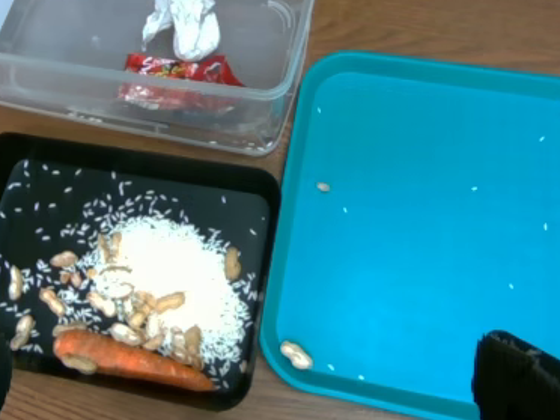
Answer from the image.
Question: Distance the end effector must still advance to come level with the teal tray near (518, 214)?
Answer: 28.5 centimeters

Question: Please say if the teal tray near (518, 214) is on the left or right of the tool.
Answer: right

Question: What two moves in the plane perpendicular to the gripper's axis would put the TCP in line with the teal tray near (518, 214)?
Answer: right 23.2 centimeters / down 13.6 centimeters

